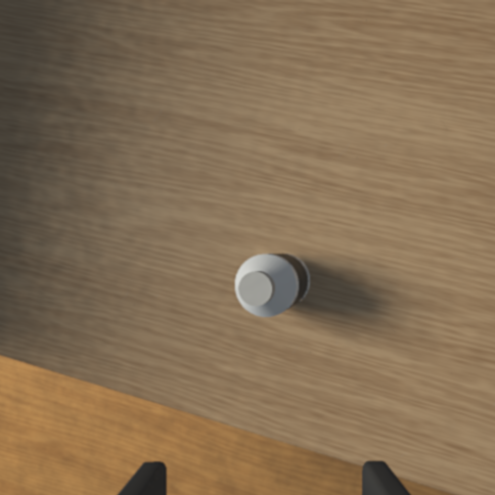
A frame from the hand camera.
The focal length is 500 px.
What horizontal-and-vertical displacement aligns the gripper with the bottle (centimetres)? 0 centimeters right / 4 centimeters up.
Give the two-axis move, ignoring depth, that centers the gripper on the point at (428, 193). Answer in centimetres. 17 centimeters right / 13 centimeters up.
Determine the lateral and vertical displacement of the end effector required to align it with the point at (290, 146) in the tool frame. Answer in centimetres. 3 centimeters right / 19 centimeters up.
